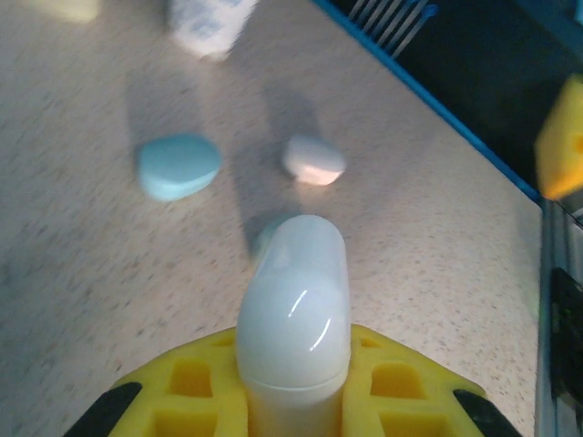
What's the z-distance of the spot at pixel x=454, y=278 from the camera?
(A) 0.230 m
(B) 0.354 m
(B) 0.354 m
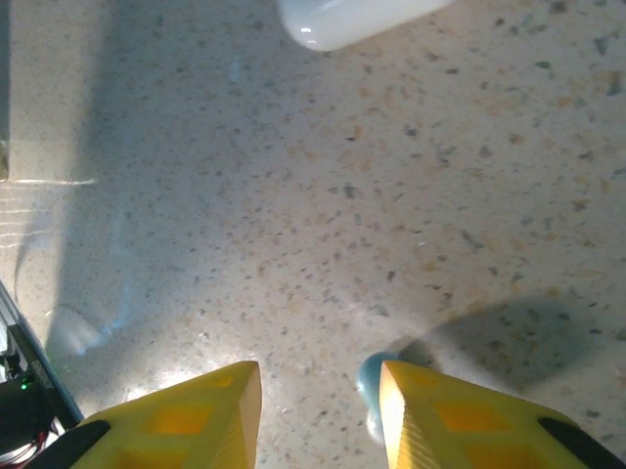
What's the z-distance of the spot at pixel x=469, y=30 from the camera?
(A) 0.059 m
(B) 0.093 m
(B) 0.093 m
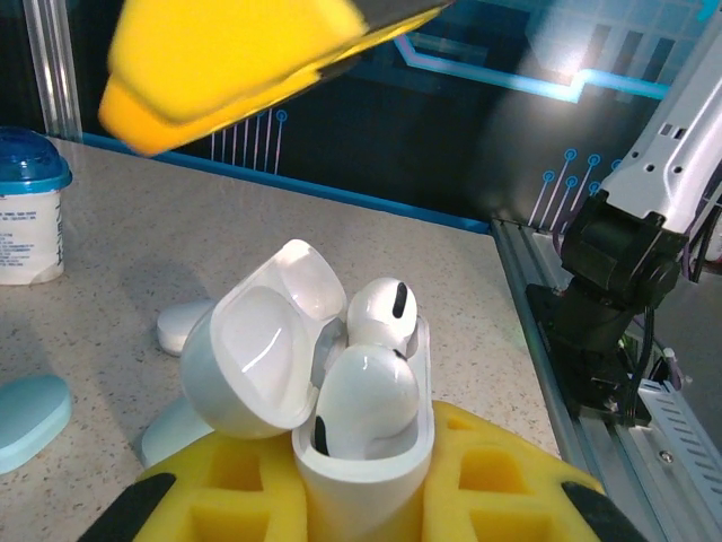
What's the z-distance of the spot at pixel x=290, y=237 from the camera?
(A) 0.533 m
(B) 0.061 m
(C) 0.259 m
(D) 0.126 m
(A) 0.533 m
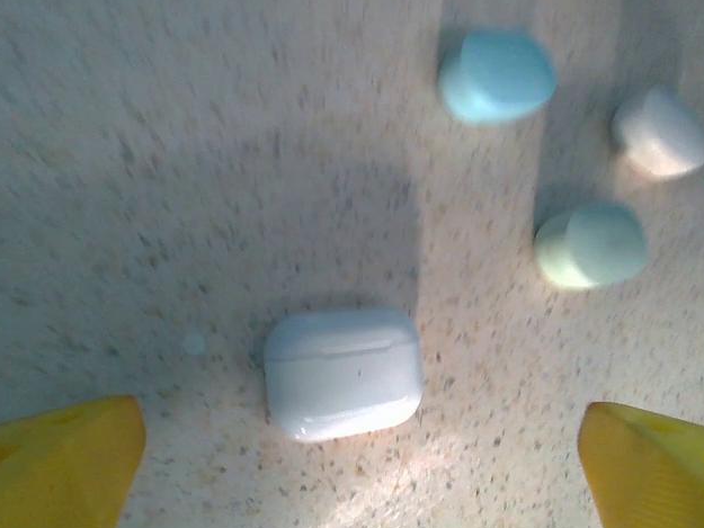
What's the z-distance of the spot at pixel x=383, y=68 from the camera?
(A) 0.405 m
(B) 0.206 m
(B) 0.206 m
